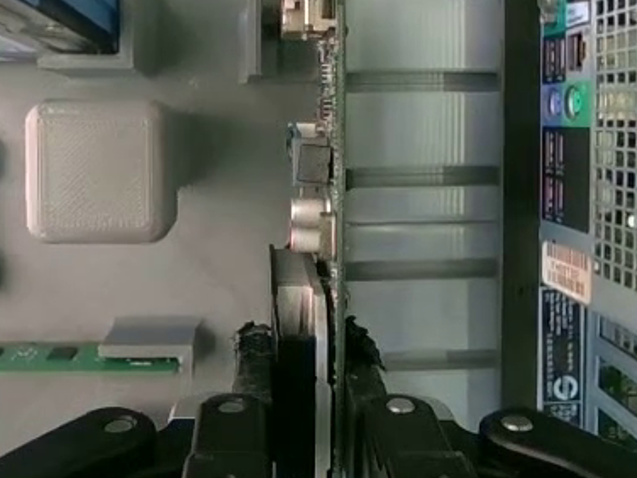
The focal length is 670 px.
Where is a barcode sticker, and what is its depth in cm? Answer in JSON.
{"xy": [568, 268], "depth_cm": 24.5}
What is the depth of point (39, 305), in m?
0.274
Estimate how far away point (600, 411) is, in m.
0.259
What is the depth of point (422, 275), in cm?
28.6
